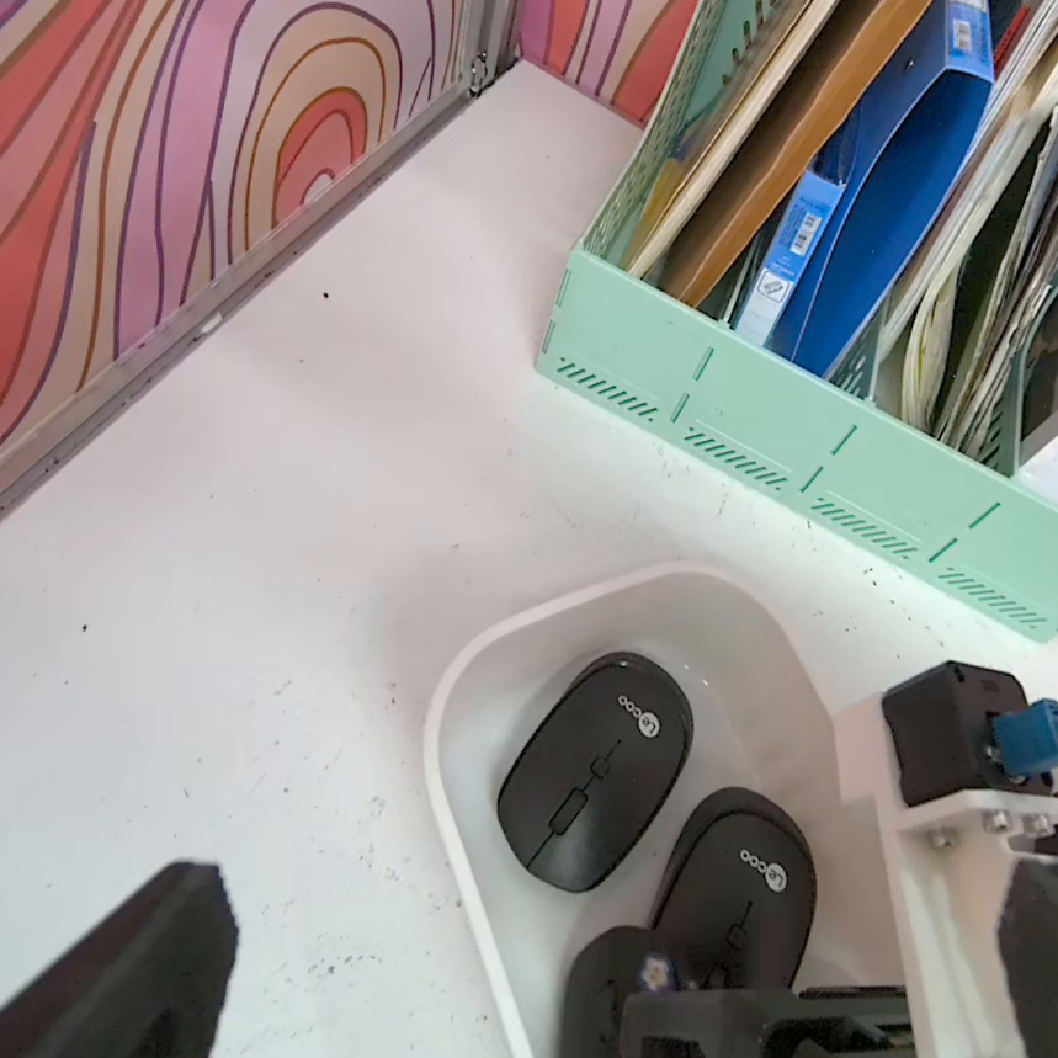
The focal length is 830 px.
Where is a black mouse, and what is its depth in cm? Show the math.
Position in the image: (586, 787)
Edge pixels: (537, 728), (656, 813)
Apparent size = sqrt((656 - 537)^2 + (813 - 728)^2) = 146 px
Real size ≈ 5.7 cm
Distance = focal length * real size / apparent size = 830 * 5.7 / 146 = 32.4 cm
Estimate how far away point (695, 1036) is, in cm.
23.4
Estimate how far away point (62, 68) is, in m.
0.334
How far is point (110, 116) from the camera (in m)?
0.369
